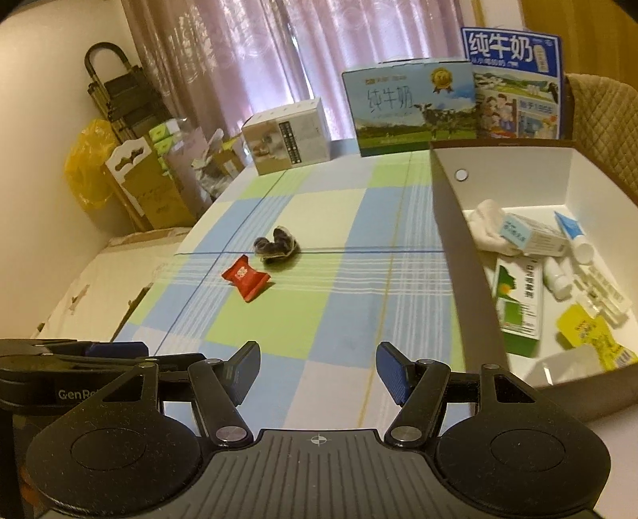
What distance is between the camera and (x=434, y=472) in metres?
0.04

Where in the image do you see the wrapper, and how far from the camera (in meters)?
(276,248), 0.408 meters

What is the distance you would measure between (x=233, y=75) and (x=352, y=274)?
5.227ft

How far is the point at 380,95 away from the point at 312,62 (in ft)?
3.44

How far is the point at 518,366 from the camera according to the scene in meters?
0.23

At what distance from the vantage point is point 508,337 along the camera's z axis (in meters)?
0.23

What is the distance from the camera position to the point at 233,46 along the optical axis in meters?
1.22

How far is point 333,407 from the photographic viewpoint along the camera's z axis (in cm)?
25.7

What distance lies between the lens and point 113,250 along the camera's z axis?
4.358 ft

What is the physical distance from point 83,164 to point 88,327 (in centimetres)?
81.3

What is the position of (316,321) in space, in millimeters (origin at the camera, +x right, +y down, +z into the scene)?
(-3, 51, 338)

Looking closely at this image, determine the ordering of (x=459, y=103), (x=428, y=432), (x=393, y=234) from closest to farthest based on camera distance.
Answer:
(x=428, y=432)
(x=393, y=234)
(x=459, y=103)

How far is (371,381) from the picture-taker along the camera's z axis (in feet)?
0.87

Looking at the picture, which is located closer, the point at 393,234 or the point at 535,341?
the point at 535,341

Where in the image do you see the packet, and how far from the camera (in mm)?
(247,277), 397 mm

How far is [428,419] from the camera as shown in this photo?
0.06 m

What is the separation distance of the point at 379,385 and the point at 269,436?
22.6 cm

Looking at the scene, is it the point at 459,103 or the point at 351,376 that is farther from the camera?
the point at 459,103

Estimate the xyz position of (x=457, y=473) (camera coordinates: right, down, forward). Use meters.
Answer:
(0.026, 0.037, 0.043)
